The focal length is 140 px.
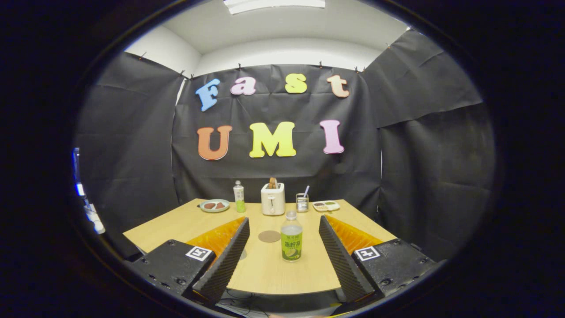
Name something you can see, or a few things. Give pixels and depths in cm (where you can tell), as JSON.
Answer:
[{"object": "small metal cup", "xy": [302, 202], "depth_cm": 79.3}, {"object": "plate", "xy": [214, 205], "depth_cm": 81.3}, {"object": "round brown coaster", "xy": [269, 236], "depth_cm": 50.8}, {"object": "small tray", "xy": [326, 206], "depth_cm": 80.0}, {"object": "clear bottle", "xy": [291, 237]}, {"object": "white toaster", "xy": [273, 199], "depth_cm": 72.3}]

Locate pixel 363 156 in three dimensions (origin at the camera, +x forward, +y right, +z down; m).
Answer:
(1.010, 0.613, -0.050)

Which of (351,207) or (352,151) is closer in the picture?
(351,207)

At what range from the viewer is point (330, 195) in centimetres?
103.3

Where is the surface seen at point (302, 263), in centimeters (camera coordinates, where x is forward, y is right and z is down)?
(32.1, 4.9, 35.6)

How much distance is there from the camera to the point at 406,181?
695 mm

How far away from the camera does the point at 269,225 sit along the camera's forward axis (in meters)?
0.616

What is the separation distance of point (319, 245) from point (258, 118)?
1.049 metres

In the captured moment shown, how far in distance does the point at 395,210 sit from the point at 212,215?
4.042ft

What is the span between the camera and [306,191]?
2.837 feet

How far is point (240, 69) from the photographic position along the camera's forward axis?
1079mm

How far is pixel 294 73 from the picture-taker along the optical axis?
107.5 cm

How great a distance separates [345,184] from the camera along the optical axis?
3.397 ft

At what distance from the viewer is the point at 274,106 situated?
107.9 cm

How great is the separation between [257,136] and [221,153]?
330mm

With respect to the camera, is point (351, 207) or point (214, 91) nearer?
point (351, 207)

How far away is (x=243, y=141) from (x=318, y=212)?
791mm

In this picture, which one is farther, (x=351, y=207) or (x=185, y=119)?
(x=185, y=119)
